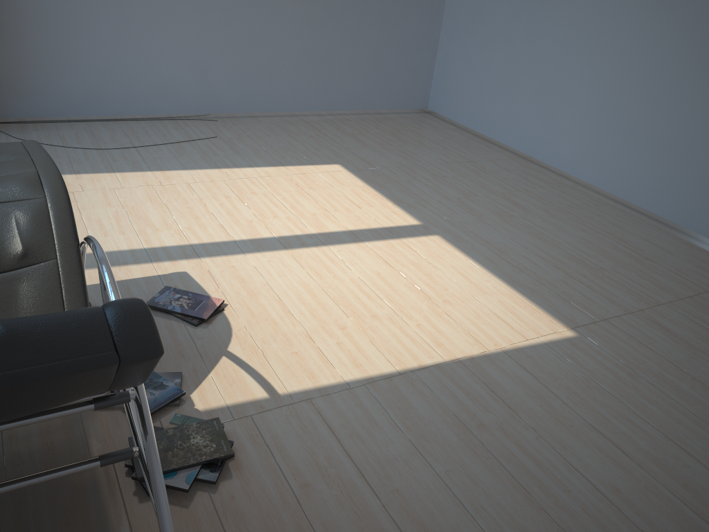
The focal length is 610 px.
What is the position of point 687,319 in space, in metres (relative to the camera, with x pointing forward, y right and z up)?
(3.38, 1.83, -0.30)

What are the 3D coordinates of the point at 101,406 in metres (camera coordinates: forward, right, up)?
(1.57, -0.65, -0.36)

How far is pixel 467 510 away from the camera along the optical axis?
204 centimetres

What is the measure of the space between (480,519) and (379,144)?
416cm

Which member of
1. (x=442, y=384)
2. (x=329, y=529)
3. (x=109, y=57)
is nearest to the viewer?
(x=329, y=529)

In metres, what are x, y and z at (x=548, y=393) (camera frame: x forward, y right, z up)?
(2.65, 0.84, -0.55)

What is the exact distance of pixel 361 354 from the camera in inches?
108

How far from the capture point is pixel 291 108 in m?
6.19

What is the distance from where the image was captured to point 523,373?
109 inches

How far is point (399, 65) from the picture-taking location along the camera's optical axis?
6.57 m

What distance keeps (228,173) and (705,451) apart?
3.47 metres

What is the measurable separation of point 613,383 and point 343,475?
139 cm

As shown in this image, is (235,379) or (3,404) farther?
(235,379)

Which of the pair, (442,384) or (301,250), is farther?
(301,250)

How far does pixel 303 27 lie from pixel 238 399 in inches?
175

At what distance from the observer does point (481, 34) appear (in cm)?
609

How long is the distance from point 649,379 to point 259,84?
4.45 m

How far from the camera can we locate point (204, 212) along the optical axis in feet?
12.8

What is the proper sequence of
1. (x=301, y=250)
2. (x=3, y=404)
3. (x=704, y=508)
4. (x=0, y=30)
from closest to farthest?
(x=3, y=404), (x=704, y=508), (x=301, y=250), (x=0, y=30)

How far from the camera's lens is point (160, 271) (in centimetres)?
319

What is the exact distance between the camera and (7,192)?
7.31 feet

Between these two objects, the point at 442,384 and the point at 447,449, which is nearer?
the point at 447,449

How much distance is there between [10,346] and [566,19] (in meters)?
5.26
